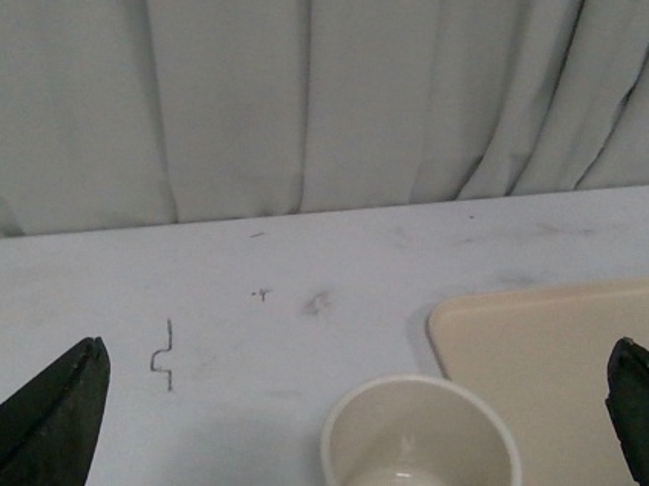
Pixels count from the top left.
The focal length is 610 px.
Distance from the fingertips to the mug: 31 cm.
